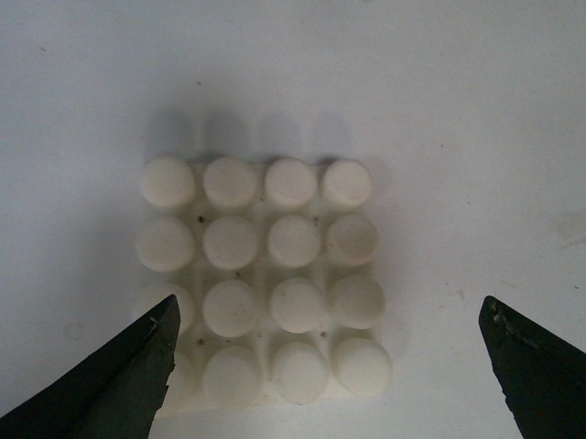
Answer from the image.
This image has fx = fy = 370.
1. Judging from the image, how far is the surface at 354,200 from the surface at 502,156? Tell me briefly.
Estimated: 11.5 centimeters.
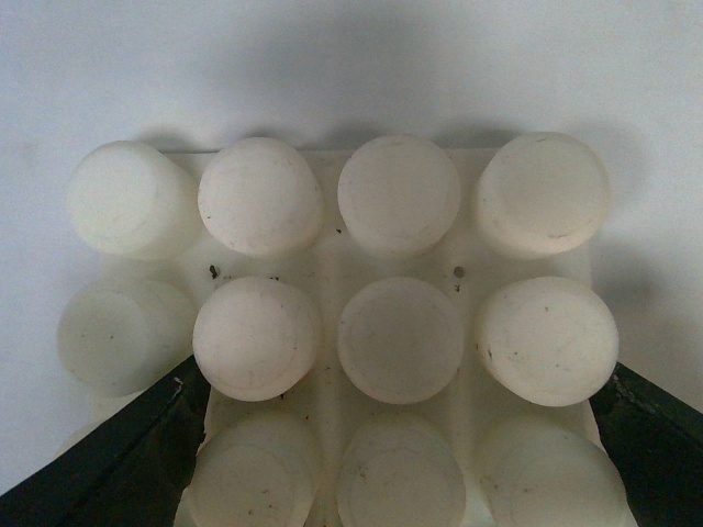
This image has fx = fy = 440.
2. Judging from the image, how far is the surface at 560,408 from the surface at 166,506? Tell me briefly.
Estimated: 8.3 centimeters.
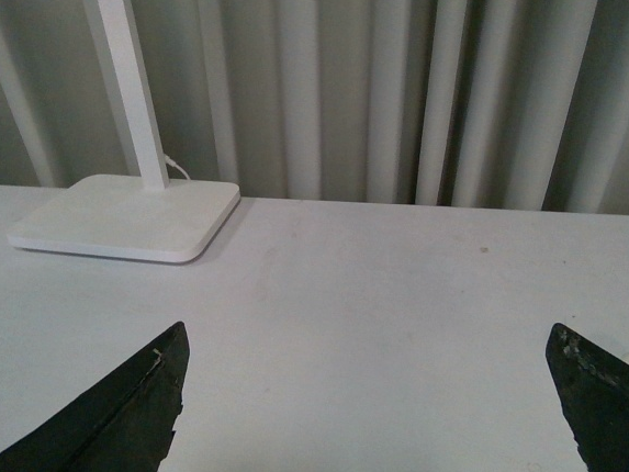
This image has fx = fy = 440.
3. Judging from the image, how far is the surface at 373,357 from the surface at 112,402? Tell me briefly.
Estimated: 26.7 centimeters.
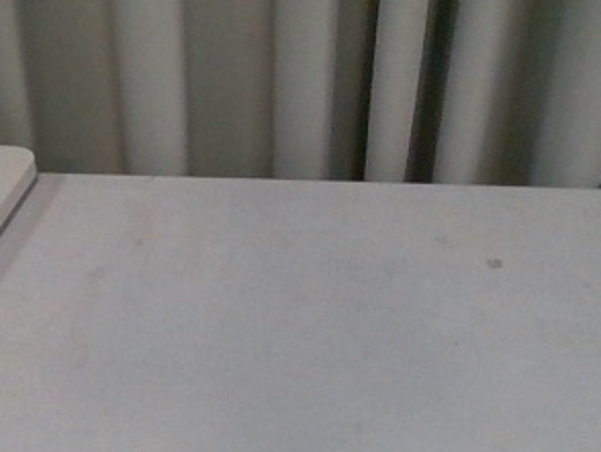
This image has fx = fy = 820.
4. Judging from the image, how far is the surface at 440,385 from the surface at 516,326? Tell me briefly.
Estimated: 6.4 centimeters.
